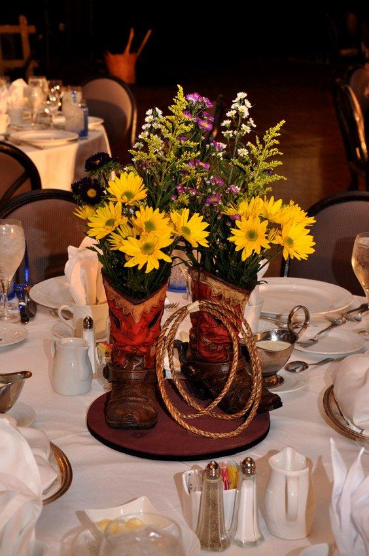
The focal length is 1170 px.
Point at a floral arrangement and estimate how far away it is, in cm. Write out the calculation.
Pixel: (192, 200)
Endpoints: (78, 214), (294, 202)
Size in pixels = √((294 - 78)² + (214 - 202)²) = 216 px
Physical size ≈ 30.8 cm
Depth = focal length × physical size / size in pixels = 1170 × 30.8 / 216 = 166.8 cm
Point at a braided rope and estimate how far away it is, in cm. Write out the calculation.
Pixel: (207, 410)
Endpoints: (199, 302), (219, 437)
Size in pixels = √((219 - 199)² + (437 - 302)²) = 136 px
Physical size ≈ 19.3 cm
Depth = focal length × physical size / size in pixels = 1170 × 19.3 / 136 = 166.0 cm
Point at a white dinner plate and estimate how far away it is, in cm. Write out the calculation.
Pixel: (302, 296)
Endpoints: (259, 294), (352, 298)
Size in pixels = √((352 - 259)² + (298 - 294)²) = 93 px
Physical size ≈ 18.2 cm
Depth = focal length × physical size / size in pixels = 1170 × 18.2 / 93 = 229.0 cm
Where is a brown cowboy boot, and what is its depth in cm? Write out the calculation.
Pixel: (133, 357)
Endpoints: (130, 427), (134, 300)
Size in pixels = √((134 - 130)² + (427 - 300)²) = 127 px
Physical size ≈ 18.4 cm
Depth = focal length × physical size / size in pixels = 1170 × 18.4 / 127 = 169.5 cm
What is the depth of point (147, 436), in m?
1.663
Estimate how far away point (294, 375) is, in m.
1.888
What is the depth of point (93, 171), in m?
1.659
